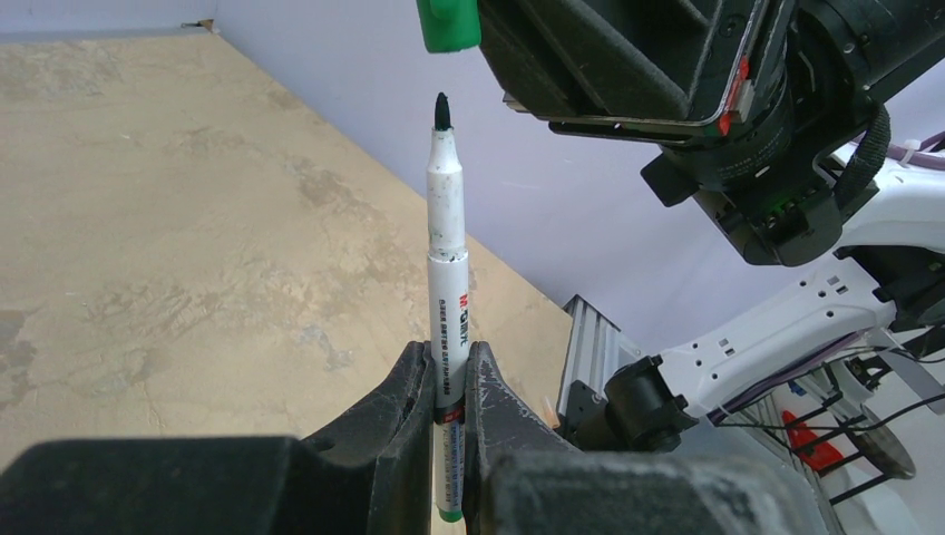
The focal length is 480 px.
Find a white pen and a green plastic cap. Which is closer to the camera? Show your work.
White pen: at (447, 255), depth: about 10.9 cm
Green plastic cap: at (450, 28), depth: about 8.5 cm
Depths: 8.5 < 10.9
Answer: green plastic cap
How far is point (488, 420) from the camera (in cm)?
8.5
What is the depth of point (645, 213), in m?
0.714
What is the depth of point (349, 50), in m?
0.708
